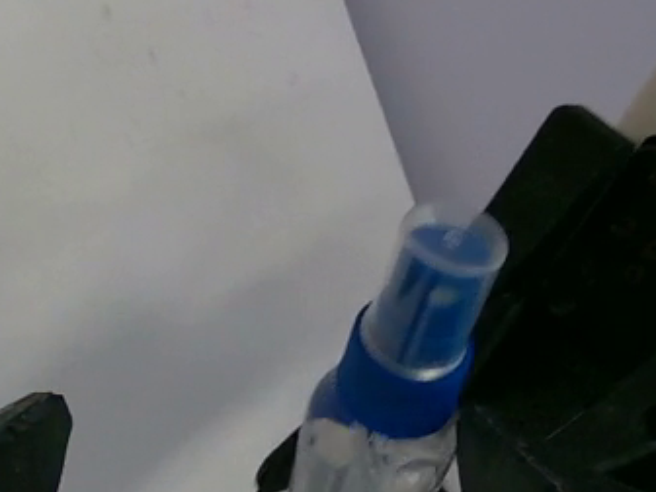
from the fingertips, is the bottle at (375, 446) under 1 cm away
No.
